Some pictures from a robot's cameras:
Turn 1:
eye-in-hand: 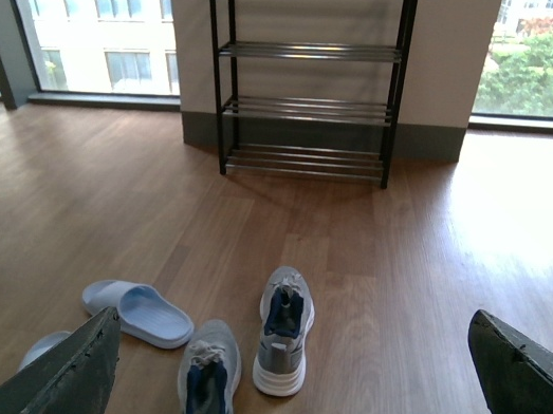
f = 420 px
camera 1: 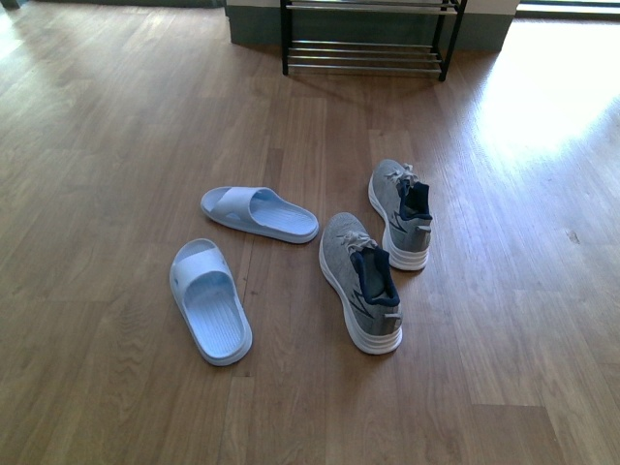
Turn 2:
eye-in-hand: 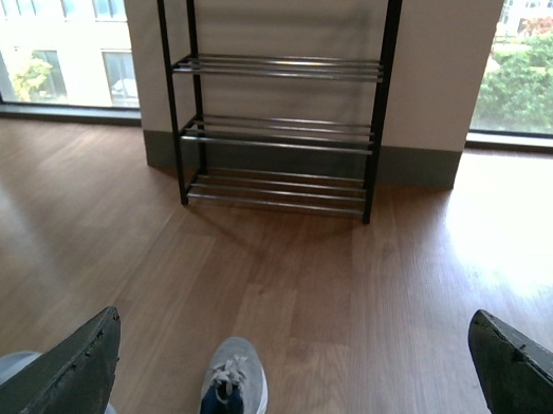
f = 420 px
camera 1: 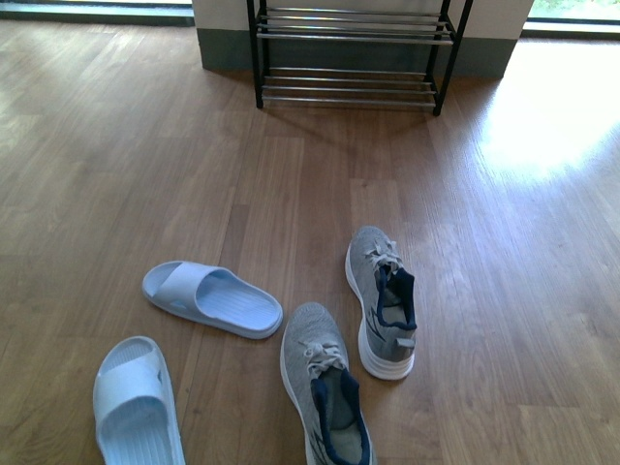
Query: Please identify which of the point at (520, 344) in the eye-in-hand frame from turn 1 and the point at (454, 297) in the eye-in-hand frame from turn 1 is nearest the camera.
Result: The point at (520, 344) in the eye-in-hand frame from turn 1.
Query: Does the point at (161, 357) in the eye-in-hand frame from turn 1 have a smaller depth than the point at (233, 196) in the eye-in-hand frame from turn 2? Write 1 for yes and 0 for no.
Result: 1
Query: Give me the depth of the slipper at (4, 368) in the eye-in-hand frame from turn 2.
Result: ~67.4 cm.
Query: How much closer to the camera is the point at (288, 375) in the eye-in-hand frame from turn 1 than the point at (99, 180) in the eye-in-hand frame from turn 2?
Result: 62.3 cm.
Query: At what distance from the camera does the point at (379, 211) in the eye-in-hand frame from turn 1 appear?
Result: ~114.4 cm.
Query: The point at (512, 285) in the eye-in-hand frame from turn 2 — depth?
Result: ~88.3 cm.
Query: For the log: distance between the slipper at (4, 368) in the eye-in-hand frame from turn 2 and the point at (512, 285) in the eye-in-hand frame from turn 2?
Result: ~97.7 cm.
